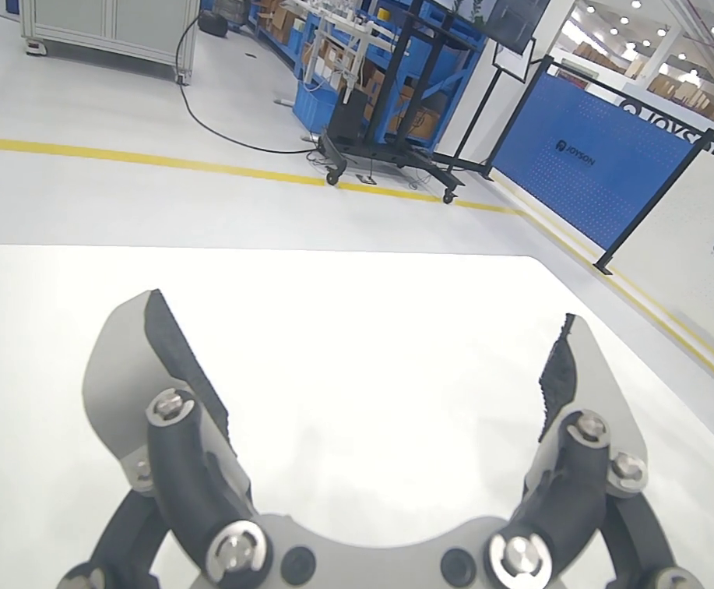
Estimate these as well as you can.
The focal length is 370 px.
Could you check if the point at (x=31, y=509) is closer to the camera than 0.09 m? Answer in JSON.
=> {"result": false}
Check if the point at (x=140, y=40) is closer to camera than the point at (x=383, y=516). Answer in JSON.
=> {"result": false}
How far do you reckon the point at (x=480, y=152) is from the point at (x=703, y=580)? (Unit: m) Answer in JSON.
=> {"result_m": 3.86}
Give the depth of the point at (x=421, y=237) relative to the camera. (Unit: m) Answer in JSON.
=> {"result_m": 2.17}
